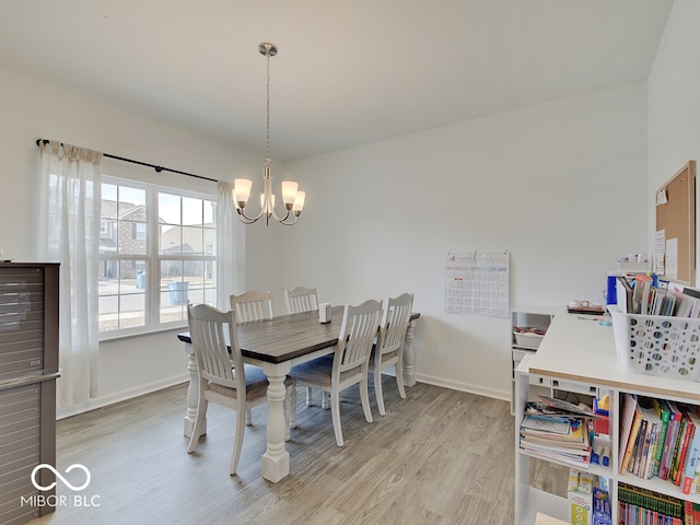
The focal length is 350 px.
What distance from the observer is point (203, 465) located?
6.93 ft

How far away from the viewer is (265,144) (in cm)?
405

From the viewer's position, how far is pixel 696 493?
1011mm

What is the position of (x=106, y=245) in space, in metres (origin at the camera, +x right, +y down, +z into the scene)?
(-2.14, -0.15, 3.04)

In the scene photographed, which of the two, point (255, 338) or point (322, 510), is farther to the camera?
point (255, 338)

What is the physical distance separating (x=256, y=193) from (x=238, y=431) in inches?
117

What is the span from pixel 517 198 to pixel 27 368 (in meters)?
3.51

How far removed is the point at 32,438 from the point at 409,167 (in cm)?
348

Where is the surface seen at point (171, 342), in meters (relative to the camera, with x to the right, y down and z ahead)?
(-1.79, 0.81, 3.48)

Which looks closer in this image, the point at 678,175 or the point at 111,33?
the point at 678,175

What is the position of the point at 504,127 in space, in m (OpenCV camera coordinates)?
(1.40, -1.23, 3.15)

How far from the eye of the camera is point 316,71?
249 centimetres

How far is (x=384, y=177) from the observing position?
12.7 feet

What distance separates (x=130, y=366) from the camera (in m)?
3.16

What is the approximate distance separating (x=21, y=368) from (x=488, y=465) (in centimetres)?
256

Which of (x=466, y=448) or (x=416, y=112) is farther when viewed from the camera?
(x=416, y=112)

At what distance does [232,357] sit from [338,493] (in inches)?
37.4

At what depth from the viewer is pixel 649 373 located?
3.70 feet

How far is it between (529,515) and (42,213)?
3.52m

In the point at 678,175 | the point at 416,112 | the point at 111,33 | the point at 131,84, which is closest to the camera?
the point at 678,175

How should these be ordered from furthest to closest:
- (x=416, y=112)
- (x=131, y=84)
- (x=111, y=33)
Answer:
1. (x=416, y=112)
2. (x=131, y=84)
3. (x=111, y=33)

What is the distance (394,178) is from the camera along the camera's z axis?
149 inches

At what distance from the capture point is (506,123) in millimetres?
3135
